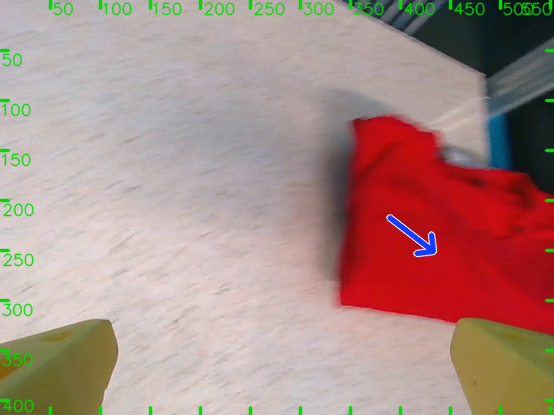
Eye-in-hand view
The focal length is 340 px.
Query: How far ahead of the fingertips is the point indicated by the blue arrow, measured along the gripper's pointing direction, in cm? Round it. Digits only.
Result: 15
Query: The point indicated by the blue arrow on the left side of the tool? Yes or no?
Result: no
